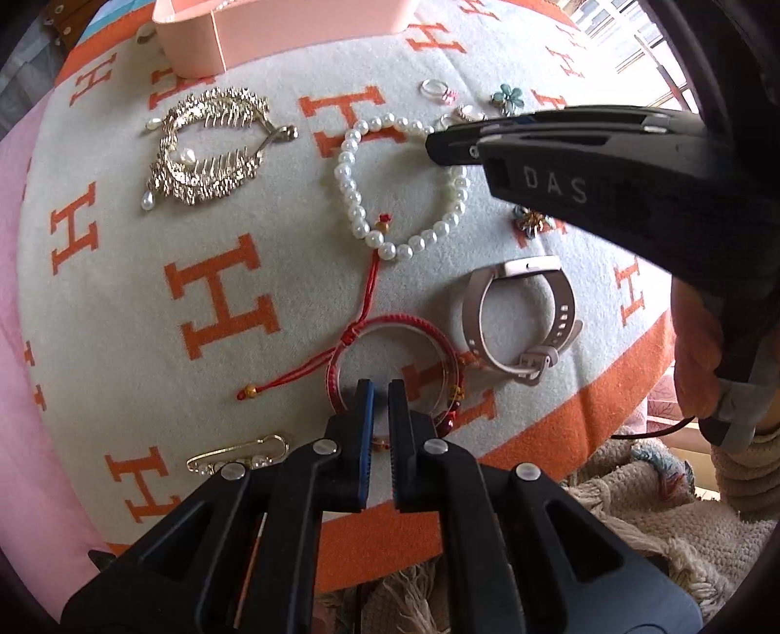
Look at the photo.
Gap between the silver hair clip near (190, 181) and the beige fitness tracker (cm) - 10.6 cm
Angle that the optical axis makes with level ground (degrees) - 76 degrees
